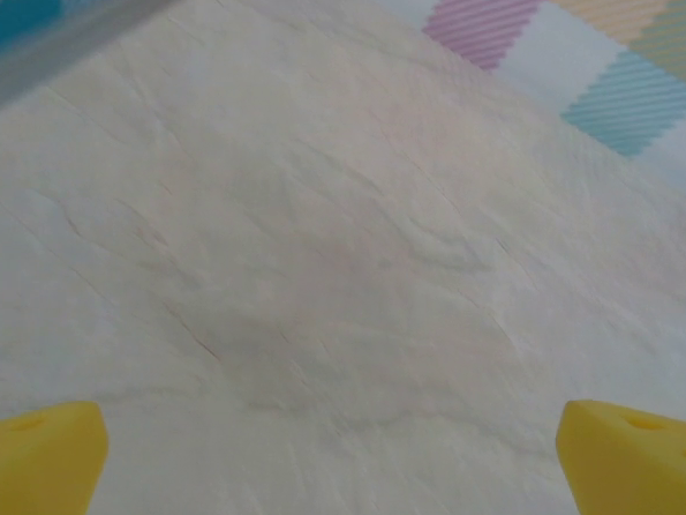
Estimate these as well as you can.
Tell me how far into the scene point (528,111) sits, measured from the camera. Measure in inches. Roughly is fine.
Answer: About 18 in
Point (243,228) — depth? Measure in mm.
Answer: About 282 mm
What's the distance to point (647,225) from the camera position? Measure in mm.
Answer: About 425 mm
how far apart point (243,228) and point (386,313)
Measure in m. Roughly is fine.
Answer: About 0.10 m
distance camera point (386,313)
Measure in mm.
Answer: About 286 mm
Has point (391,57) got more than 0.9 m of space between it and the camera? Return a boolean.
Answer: False
